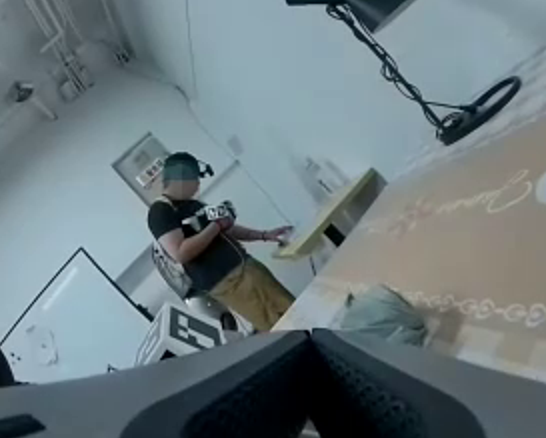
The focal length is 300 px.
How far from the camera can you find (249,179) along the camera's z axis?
2.748 meters

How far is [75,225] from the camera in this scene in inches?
97.19

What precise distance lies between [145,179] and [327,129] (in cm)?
182.3

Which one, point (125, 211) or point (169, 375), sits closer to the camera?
point (169, 375)

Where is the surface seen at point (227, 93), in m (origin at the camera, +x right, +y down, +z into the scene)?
(-0.339, -0.878, 2.011)

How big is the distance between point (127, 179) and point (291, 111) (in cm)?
174.1

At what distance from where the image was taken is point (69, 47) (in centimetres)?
211.8

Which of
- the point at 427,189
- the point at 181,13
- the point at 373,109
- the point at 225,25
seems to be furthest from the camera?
the point at 181,13

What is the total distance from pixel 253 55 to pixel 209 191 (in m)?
1.460

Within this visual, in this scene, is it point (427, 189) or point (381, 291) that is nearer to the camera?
point (381, 291)

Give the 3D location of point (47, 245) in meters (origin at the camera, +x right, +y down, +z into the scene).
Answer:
(-1.989, 0.267, 2.398)

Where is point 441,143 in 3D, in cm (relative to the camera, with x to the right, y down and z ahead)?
(40.5, -17.9, 64.5)

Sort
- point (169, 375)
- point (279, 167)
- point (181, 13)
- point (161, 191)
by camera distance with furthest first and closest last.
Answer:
point (161, 191) → point (279, 167) → point (181, 13) → point (169, 375)

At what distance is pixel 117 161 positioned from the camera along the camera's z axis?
8.525 ft

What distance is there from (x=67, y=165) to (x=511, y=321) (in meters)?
3.159

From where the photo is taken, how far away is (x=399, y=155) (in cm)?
126.2

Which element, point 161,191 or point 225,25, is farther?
point 161,191

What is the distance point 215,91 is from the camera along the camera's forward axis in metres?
2.129

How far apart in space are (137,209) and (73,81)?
1364mm

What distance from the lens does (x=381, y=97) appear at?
1069 millimetres

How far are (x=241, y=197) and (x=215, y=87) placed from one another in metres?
1.006

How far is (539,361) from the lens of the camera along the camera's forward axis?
0.143 m

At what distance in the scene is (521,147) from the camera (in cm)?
32.2
